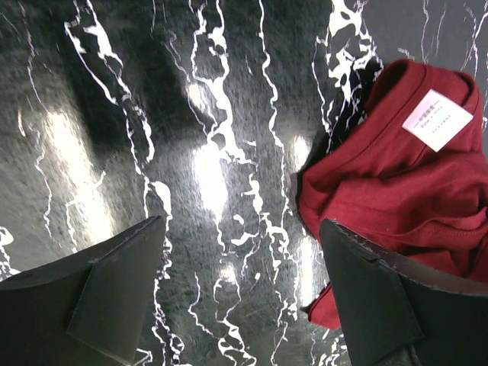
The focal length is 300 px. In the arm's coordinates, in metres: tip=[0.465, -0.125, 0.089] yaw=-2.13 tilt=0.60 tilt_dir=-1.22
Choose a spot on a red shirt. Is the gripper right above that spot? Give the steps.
Red shirt: pixel (415, 200)
Spot straight below the gripper: (201, 174)
Error right in the picture ~ 0.194 m
Error up in the picture ~ -0.040 m
Picture right, in the arm's axes = (cos(yaw), sin(yaw)) = (cos(-2.13), sin(-2.13)) = (-0.531, -0.848)
Picture up, in the arm's axes = (-sin(yaw), cos(yaw)) = (0.848, -0.531)
Move = error right * picture right + error up * picture up = 0.194 * (-0.531, -0.848) + (-0.040) * (0.848, -0.531) = (-0.137, -0.143) m
Target = tip + move = (0.465, -0.125) + (-0.137, -0.143) = (0.328, -0.268) m
Length of the move = sqrt((-0.137)**2 + (-0.143)**2) = 0.198 m
Lined up (within 0.02 m)? 0.198 >= 0.02, so no
